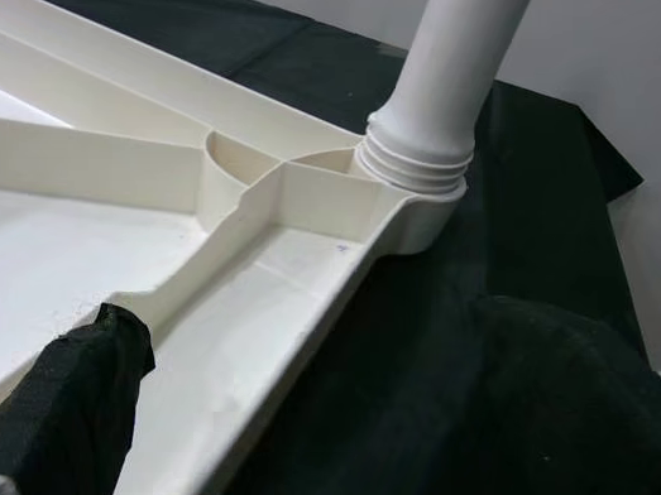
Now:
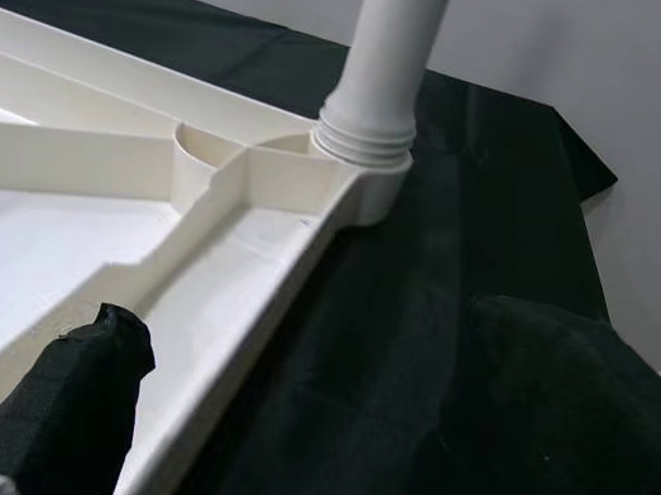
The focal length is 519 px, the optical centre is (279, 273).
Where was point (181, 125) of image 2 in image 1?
[212, 133]
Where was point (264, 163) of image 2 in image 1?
[302, 180]
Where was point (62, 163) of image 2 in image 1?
[84, 168]
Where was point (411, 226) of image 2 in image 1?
[451, 255]
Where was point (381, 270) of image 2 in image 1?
[422, 306]
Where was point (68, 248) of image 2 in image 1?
[89, 264]
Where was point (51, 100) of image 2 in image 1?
[70, 92]
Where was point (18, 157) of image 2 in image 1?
[37, 159]
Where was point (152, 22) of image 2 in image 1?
[174, 6]
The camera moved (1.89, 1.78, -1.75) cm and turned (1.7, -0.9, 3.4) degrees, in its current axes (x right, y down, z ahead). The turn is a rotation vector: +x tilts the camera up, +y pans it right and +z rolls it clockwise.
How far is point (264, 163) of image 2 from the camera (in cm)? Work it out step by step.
In image 1: (302, 180)
Lens distortion: small
Corrected for the turn = (302, 180) rotated by (-1.7, 0.9, -3.4) degrees = (305, 194)
Shift in x = 305 - 264 = 41 px
Pixels from centre = 305 - 279 = 26 px
Depth = (focal length * move right - pixels from centre * move ahead) / shift = (519 * 1.89 - 26 * (-1.75)) / 41 = (980.91 - (-45.5)) / 41 = 1026.41 / 41 = 25.0 cm
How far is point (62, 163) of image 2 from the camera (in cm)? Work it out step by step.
In image 1: (84, 168)
Lens distortion: small
Corrected for the turn = (84, 168) rotated by (-1.7, 0.9, -3.4) degrees = (89, 196)
Shift in y = 196 - 163 = 33 px
Pixels from centre = 196 - 273 = -77 px
Depth = (focal length * move down - pixels from centre * move ahead) / shift = (519 * 1.78 - (-77) * (-1.75)) / 33 = (923.82 - 134.75) / 33 = 789.07 / 33 = 23.9 cm
